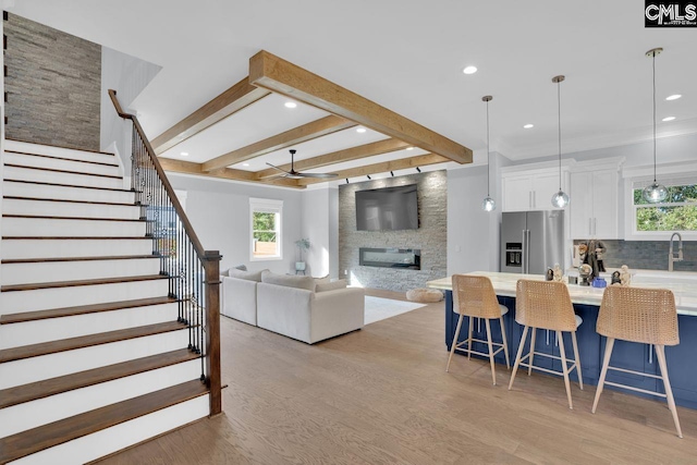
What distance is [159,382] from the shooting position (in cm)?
255

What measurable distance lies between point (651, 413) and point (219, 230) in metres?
7.83

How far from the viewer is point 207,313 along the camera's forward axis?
8.55 feet

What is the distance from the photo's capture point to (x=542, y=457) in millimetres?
2088

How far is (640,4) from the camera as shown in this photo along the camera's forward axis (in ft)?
7.83

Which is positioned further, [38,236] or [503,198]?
[503,198]

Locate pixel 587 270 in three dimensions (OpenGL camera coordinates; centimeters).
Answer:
(235, -37, -332)

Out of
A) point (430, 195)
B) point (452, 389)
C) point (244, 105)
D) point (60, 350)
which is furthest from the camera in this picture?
point (430, 195)

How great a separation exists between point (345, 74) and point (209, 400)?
10.4 ft

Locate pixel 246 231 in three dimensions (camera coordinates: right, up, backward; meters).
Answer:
(-2.59, 0.03, -8.58)

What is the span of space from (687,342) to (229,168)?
26.5 feet

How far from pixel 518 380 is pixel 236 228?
697cm

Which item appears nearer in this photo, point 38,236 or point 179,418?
point 179,418

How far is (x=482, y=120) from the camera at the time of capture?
4742 mm

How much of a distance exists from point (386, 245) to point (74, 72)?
6.97m

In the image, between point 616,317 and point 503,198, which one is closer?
point 616,317

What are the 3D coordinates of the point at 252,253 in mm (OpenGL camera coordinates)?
(-2494, -536, -8727)

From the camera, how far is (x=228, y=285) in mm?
5516

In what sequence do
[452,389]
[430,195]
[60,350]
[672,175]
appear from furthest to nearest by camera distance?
[430,195] → [672,175] → [452,389] → [60,350]

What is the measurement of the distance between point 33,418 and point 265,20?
3.07 metres

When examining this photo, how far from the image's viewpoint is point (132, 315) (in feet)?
9.32

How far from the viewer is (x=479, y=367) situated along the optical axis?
351 centimetres

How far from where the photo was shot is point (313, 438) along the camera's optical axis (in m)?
2.30
